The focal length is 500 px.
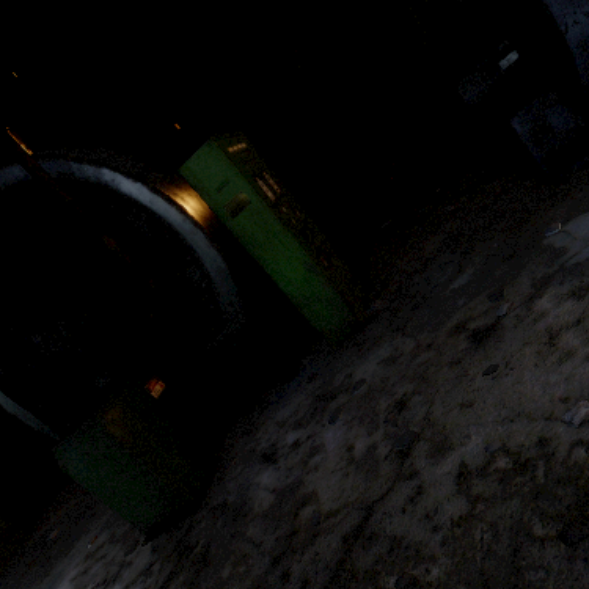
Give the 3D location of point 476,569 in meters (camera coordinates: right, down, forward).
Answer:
(0.82, 1.24, 2.04)

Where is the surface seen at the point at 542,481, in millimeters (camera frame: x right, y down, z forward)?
(1180, 887, 2193)

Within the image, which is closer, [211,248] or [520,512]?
[520,512]

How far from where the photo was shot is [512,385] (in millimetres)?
2940

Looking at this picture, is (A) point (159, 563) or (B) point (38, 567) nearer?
(A) point (159, 563)

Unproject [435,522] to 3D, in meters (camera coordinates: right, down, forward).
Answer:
(0.75, 1.20, 2.45)

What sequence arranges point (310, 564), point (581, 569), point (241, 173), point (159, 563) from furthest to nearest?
1. point (241, 173)
2. point (159, 563)
3. point (310, 564)
4. point (581, 569)

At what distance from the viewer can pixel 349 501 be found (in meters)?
3.13

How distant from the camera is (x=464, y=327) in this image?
13.1ft

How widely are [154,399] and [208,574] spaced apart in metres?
2.16

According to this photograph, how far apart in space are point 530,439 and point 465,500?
0.47 m

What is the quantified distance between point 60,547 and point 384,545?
20.9 feet

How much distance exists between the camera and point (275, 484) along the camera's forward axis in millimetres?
4043

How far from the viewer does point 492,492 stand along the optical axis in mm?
2350

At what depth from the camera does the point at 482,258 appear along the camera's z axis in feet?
15.9

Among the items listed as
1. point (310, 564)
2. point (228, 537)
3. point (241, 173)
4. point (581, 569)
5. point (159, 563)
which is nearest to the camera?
point (581, 569)

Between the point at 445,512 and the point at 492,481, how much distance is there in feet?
0.98

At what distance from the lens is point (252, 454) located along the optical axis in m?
4.91

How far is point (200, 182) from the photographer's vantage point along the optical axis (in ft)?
17.3

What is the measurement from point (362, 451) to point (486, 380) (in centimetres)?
103

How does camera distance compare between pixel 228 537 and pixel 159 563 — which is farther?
pixel 159 563

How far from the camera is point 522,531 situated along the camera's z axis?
2.04 m

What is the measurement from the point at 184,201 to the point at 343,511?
3642 mm
